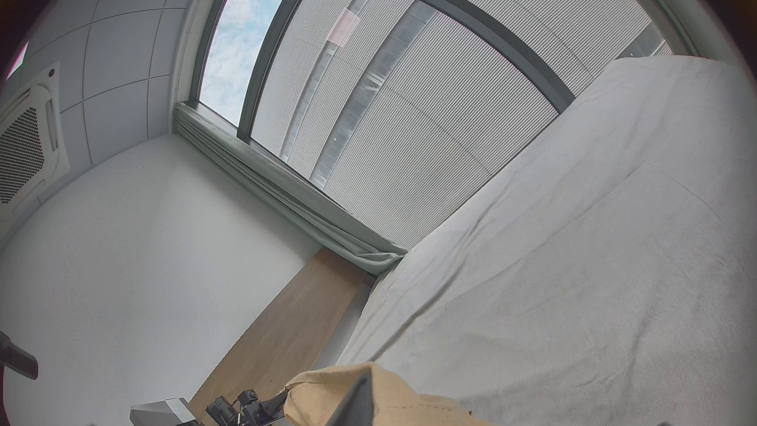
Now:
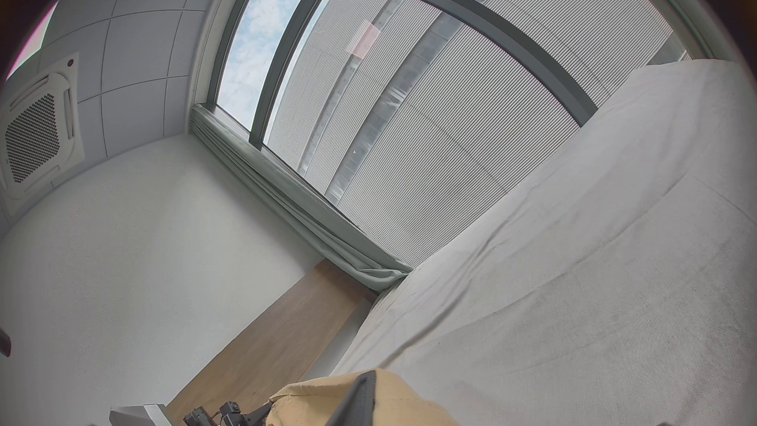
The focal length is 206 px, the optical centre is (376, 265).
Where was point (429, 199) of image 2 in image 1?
[420, 185]
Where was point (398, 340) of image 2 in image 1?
[406, 313]
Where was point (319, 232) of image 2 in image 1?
[316, 222]
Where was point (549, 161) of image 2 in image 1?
[530, 147]
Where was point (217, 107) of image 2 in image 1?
[200, 104]
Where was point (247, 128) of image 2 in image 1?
[234, 124]
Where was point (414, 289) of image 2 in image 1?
[413, 268]
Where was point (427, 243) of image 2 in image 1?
[421, 226]
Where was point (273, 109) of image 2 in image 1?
[259, 103]
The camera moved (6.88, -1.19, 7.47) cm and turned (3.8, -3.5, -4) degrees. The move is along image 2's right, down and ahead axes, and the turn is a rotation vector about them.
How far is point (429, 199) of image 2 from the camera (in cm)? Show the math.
Same point in image 1: (420, 185)
Lens distortion: small
Corrected for the turn = (420, 185) rotated by (-3.8, 3.5, 4) degrees = (437, 203)
Parallax in x = 437 − 429 = 8 px, too small to triangulate
Depth by eye ≈ 108.8 cm
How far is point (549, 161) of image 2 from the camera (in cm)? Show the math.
Same point in image 1: (530, 147)
Lens distortion: too large to triangulate
Depth by eye ≈ 61.9 cm
